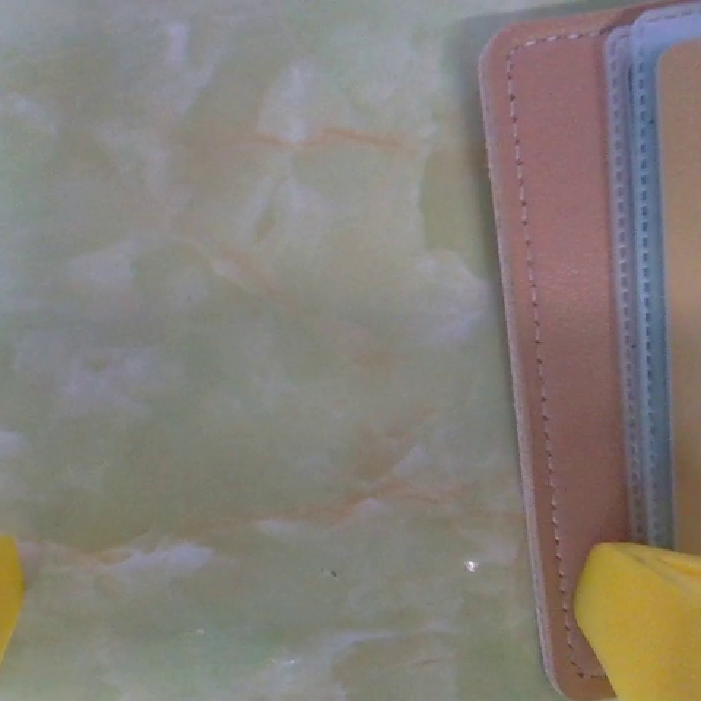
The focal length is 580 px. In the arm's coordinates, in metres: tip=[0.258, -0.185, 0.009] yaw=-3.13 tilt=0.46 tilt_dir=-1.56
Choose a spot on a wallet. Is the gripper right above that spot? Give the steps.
Wallet: at (624, 120)
Where the gripper would land: (304, 529)
Gap right in the image ~ 0.047 m
Gap up in the image ~ 0.064 m
Image right, in the arm's axes = (cos(yaw), sin(yaw)) = (cos(-3.13), sin(-3.13)) = (-1.000, -0.012)
Image up, in the arm's axes = (-sin(yaw), cos(yaw)) = (0.012, -1.000)
Move = gap right * image right + gap up * image up = 0.047 * (-1.000, -0.012) + 0.064 * (0.012, -1.000) = (-0.046, -0.065) m
Target = tip + move = (0.258, -0.185) + (-0.046, -0.065) = (0.212, -0.250) m
Distance to move = sqrt((-0.046)**2 + (-0.065)**2) = 0.080 m
Lined up (within 0.02 m)? 0.080 >= 0.02, so no
